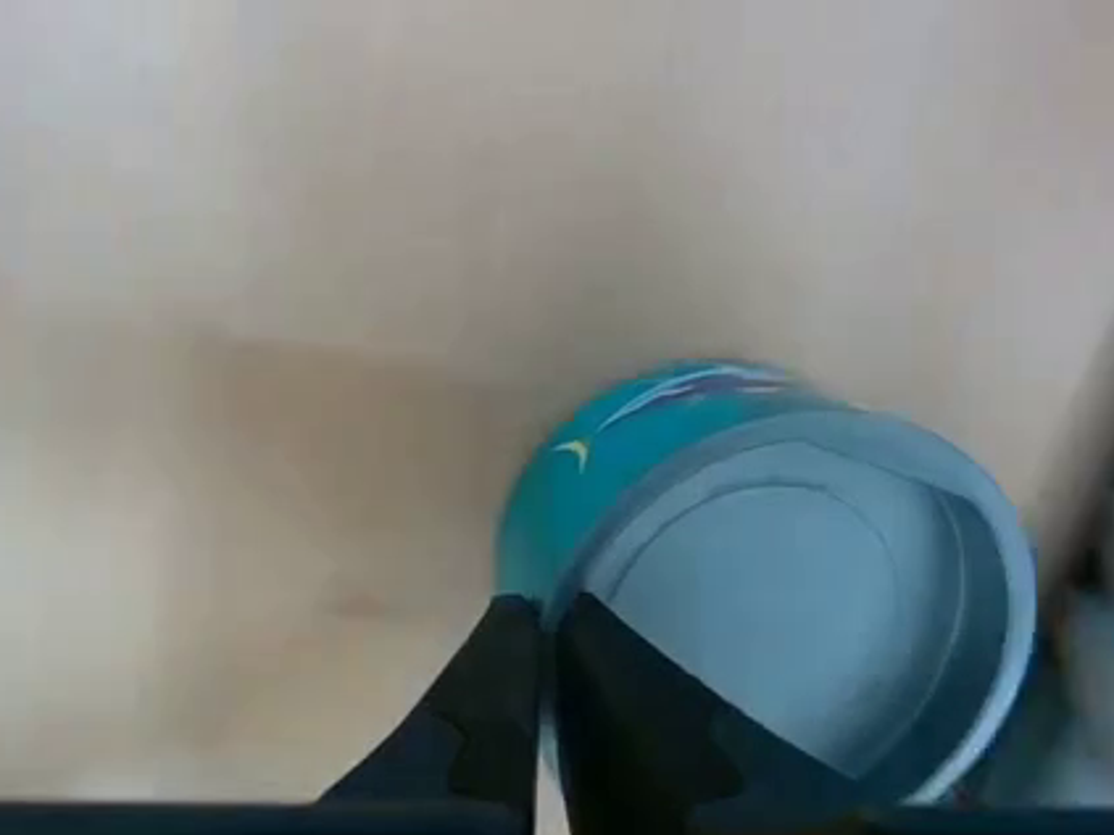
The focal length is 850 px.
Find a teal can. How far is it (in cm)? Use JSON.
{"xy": [778, 525], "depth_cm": 11.9}
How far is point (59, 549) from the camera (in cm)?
12.5
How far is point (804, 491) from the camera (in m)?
0.118
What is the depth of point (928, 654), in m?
0.125
